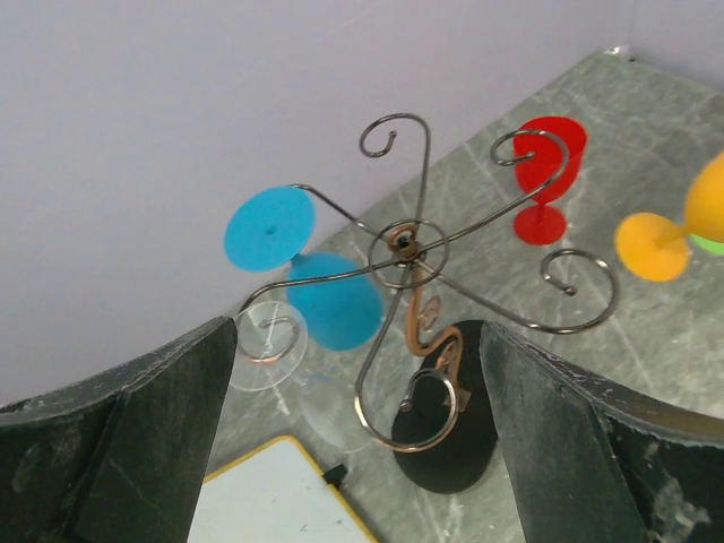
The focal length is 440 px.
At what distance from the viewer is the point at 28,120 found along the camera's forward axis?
0.430 meters

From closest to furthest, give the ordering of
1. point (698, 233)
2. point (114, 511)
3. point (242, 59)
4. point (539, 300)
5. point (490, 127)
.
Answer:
point (114, 511) < point (698, 233) < point (242, 59) < point (539, 300) < point (490, 127)

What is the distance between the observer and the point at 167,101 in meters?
0.489

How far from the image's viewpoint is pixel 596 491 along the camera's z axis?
0.258 feet

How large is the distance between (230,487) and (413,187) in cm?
53.2

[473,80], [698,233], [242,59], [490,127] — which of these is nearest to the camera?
[698,233]

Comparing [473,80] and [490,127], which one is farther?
[490,127]

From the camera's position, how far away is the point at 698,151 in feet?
2.123

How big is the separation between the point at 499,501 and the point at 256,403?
1.123 feet

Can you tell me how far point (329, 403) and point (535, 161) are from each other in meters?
0.420

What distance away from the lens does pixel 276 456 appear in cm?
53.8

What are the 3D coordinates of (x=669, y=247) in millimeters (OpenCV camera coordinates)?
(305, -27, 433)

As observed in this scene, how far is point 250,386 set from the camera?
0.866 ft

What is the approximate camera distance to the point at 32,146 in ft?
1.460

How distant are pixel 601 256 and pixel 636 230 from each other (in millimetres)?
168

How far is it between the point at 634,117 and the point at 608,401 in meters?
0.798

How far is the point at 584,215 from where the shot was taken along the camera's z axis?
643 mm

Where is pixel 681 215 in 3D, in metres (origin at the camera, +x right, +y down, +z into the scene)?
(0.439, -0.081, 0.600)

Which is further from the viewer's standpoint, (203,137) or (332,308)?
(203,137)

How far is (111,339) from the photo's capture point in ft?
2.138

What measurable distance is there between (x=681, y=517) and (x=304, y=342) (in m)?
0.229

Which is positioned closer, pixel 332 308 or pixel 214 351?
pixel 214 351

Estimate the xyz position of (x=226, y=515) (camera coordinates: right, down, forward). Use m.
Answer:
(-0.144, 0.259, 0.472)
